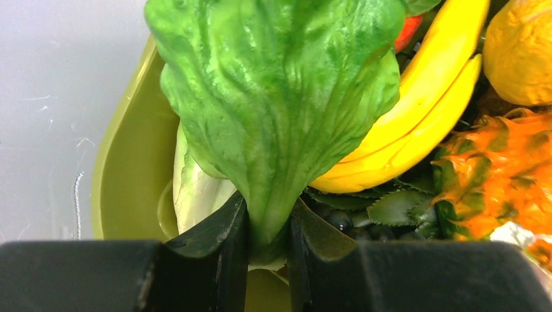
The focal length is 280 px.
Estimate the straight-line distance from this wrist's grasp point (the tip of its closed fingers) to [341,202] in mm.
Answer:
66

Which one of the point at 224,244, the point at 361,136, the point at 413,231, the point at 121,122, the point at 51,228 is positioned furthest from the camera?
the point at 51,228

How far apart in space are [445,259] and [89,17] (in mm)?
317

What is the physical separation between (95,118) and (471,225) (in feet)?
0.963

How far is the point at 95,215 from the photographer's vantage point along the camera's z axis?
0.148m

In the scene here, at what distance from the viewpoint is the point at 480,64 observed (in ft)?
0.507

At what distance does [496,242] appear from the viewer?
3.4 centimetres

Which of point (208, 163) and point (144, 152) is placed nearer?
point (208, 163)

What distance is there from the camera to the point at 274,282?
213 millimetres

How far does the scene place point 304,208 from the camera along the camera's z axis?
0.110m

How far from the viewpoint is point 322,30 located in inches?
2.97

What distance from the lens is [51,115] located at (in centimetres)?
21.9

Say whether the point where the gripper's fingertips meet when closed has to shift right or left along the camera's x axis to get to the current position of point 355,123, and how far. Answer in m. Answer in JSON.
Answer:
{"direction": "right", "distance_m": 0.030}

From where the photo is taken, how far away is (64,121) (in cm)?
22.8

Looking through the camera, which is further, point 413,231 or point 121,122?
point 413,231

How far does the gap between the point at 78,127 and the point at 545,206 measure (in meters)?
0.313

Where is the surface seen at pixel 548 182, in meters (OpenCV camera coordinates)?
(0.124, 0.011, 0.124)

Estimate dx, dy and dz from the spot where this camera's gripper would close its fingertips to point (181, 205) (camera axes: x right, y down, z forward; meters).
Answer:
(-0.047, 0.007, 0.004)

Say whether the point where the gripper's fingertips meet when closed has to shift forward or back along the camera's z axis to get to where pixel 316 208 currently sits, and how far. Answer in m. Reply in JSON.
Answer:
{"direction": "forward", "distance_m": 0.043}

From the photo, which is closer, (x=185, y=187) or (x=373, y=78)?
(x=373, y=78)

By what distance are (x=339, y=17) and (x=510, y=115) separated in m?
0.136

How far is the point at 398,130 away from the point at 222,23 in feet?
0.399

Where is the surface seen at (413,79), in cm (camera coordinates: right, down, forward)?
(7.9, -4.4, 15.5)

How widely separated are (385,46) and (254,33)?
0.040m

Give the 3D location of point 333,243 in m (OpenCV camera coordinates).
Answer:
(0.017, 0.023, 0.077)

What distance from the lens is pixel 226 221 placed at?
9.6 cm

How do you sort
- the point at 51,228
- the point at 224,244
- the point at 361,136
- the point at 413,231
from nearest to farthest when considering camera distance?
the point at 224,244, the point at 361,136, the point at 413,231, the point at 51,228
